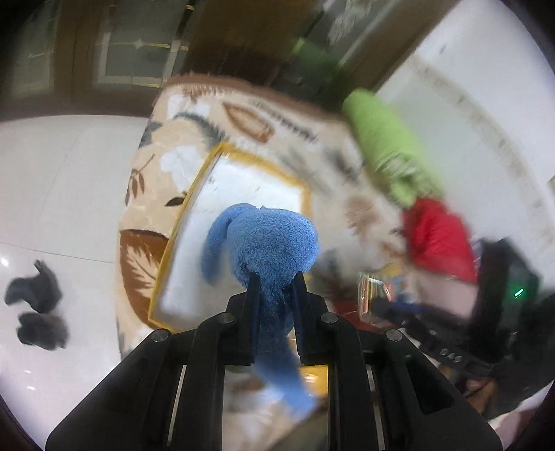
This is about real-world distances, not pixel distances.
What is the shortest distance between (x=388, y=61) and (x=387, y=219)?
0.93 meters

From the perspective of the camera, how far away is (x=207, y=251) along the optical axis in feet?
0.91

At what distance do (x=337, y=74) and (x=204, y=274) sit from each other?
112.7 cm

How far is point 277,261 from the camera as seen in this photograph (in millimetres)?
114

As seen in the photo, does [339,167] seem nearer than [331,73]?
Yes

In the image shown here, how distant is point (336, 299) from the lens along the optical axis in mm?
354

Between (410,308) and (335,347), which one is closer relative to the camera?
(335,347)

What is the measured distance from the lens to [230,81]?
1.824ft

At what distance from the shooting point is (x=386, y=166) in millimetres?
530

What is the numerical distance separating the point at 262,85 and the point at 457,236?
1039 mm

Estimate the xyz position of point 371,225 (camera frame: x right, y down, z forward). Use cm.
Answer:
(25.6, -0.3, 52.3)

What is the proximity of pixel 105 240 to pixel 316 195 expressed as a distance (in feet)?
2.23

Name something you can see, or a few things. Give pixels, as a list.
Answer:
- pen bag (373, 289)
- fluffy blue towel (266, 243)

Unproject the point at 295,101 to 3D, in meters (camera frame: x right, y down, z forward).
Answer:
(0.077, -0.454, 0.678)

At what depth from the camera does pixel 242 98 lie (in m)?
0.52

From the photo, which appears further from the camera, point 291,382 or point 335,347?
point 291,382

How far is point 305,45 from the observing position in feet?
2.34

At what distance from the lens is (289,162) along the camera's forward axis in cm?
46.7
